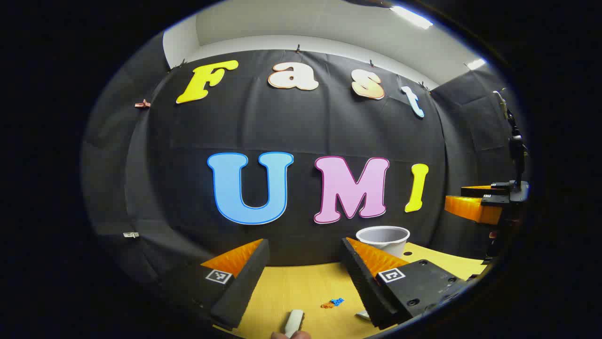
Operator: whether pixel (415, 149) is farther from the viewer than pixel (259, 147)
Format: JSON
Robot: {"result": true}
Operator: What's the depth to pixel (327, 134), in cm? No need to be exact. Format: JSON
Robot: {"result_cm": 57}
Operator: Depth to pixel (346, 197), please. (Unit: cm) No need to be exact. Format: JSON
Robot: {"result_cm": 58}
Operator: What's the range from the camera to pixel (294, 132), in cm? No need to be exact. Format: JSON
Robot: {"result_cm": 55}
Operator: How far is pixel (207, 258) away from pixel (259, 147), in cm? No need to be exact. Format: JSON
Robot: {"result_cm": 64}
